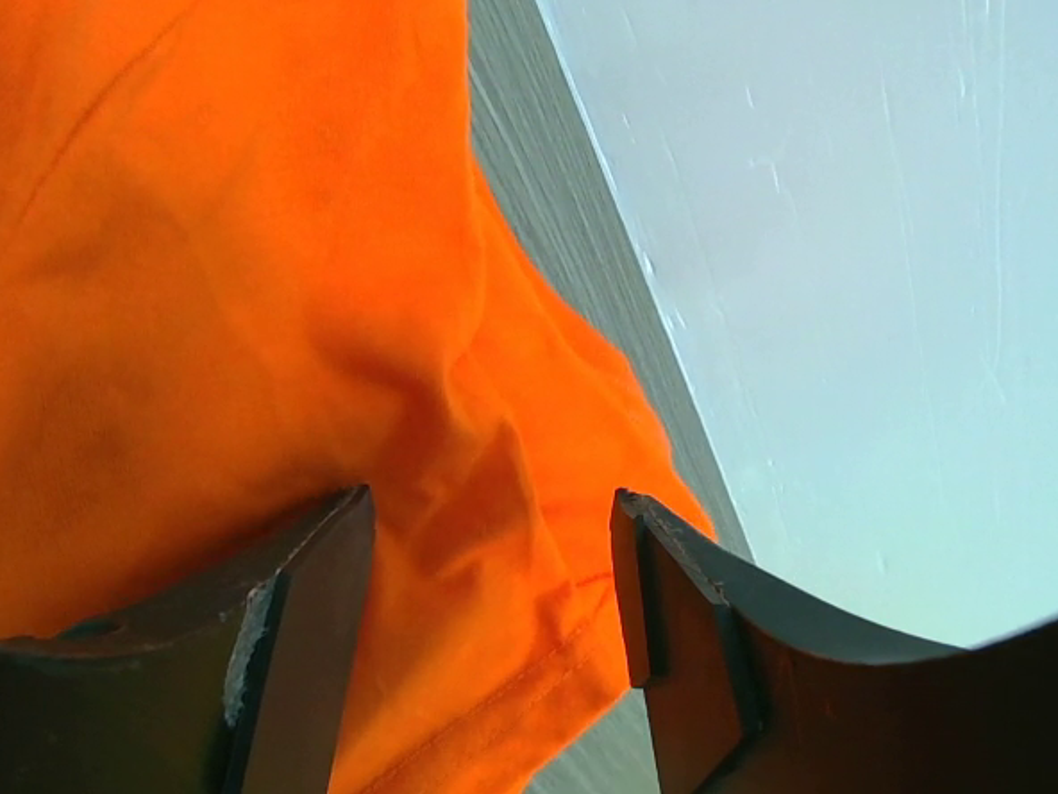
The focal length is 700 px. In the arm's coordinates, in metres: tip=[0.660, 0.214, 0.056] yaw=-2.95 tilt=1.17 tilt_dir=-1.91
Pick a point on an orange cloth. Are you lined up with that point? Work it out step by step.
Orange cloth: at (233, 281)
Spot straight below the gripper: (449, 510)
Error right in the picture ~ -0.052 m
Error up in the picture ~ 0.042 m
Picture right, in the arm's axes = (cos(yaw), sin(yaw)) = (cos(-2.95), sin(-2.95)) = (-0.982, -0.190)
Picture up, in the arm's axes = (-sin(yaw), cos(yaw)) = (0.190, -0.982)
Move = error right * picture right + error up * picture up = -0.052 * (-0.982, -0.190) + 0.042 * (0.190, -0.982) = (0.059, -0.031) m
New position = tip + move = (0.660, 0.214) + (0.059, -0.031) = (0.719, 0.183) m
Distance to move = sqrt(0.059**2 + (-0.031)**2) = 0.067 m
Lined up (within 0.02 m)? 0.067 >= 0.02, so no
